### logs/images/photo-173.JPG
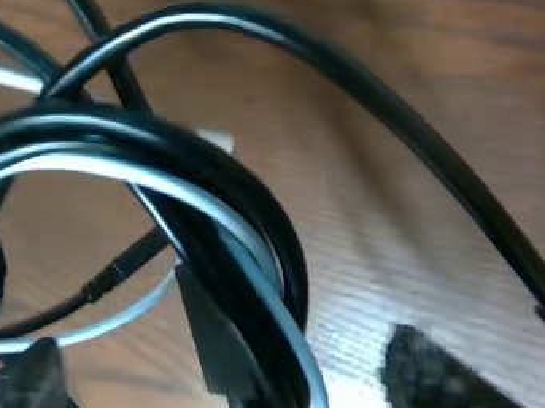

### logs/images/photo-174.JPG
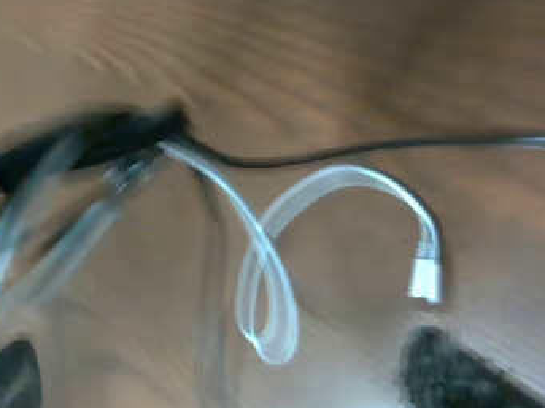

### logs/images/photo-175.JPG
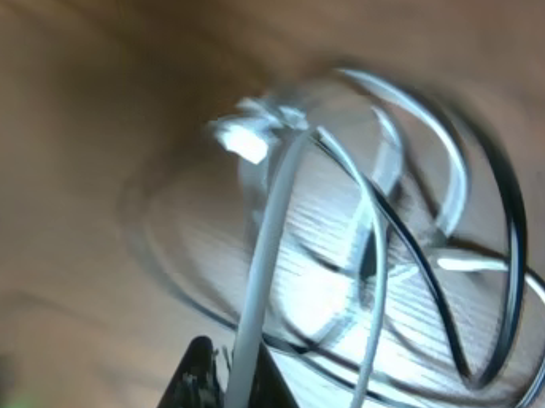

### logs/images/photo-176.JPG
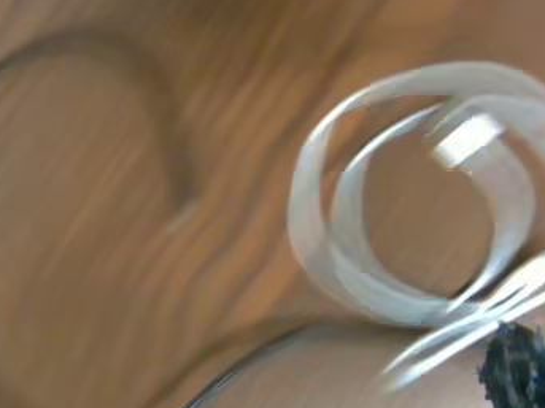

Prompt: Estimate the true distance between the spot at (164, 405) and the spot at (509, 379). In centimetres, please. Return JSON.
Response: {"answer_cm": 23.0}

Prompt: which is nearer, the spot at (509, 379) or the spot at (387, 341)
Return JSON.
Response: {"answer": "spot at (509, 379)"}

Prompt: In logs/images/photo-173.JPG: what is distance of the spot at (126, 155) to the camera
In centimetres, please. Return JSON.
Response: {"answer_cm": 10.1}

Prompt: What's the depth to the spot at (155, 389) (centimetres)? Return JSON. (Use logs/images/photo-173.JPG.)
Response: {"answer_cm": 29.2}

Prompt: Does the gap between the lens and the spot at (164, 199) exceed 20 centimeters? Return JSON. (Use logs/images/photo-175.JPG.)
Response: {"answer": true}

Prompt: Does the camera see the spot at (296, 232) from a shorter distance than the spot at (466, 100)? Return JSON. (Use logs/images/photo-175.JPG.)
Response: {"answer": false}

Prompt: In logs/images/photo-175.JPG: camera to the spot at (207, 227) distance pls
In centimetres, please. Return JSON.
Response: {"answer_cm": 27.3}

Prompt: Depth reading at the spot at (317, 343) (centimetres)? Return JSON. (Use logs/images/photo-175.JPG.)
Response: {"answer_cm": 26.3}

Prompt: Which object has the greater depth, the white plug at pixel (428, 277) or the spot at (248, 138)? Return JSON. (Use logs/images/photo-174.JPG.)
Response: {"answer": "spot at (248, 138)"}

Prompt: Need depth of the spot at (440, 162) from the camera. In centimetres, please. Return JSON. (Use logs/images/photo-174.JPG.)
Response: {"answer_cm": 24.0}

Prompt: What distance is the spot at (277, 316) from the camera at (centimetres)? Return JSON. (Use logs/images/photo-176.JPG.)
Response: {"answer_cm": 27.5}

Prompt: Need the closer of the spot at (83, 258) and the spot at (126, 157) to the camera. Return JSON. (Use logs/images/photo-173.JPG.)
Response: {"answer": "spot at (126, 157)"}

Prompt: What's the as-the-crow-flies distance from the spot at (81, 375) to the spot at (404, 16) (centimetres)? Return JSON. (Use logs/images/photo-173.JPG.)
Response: {"answer_cm": 27.9}

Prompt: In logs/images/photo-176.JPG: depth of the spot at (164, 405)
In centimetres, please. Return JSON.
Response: {"answer_cm": 28.3}

